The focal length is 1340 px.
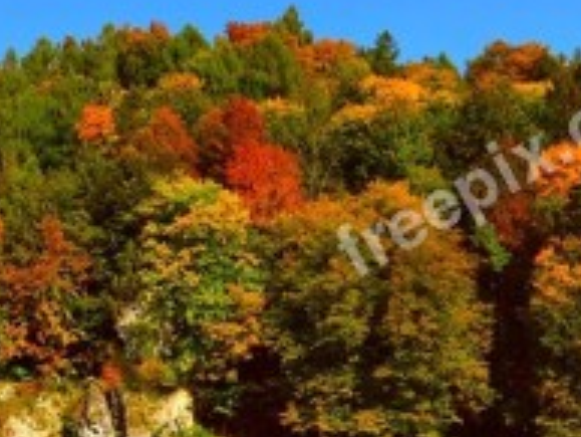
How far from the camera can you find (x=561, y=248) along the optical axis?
7259 cm

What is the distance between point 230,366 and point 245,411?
2.67 metres

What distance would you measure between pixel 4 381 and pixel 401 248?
22.8m

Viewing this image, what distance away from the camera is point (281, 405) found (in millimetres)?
75221

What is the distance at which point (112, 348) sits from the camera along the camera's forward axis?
82.8 m

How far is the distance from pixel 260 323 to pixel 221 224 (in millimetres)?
7541

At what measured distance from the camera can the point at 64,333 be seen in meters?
84.0

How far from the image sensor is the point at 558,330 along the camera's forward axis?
224 feet

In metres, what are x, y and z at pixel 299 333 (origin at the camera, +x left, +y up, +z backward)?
(-0.59, -6.23, -74.29)

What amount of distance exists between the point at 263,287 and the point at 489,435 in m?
16.4

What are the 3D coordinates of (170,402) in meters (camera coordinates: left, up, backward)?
(6.04, -9.60, -72.40)

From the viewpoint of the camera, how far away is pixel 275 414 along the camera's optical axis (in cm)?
7578

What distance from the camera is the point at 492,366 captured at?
7355 centimetres

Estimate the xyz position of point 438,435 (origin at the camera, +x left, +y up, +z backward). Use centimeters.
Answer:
(-729, -1082, -6664)

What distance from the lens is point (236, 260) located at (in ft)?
267

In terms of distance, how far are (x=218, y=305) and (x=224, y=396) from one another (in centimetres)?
564

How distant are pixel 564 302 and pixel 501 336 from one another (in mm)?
7685

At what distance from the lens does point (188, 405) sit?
72.8 metres
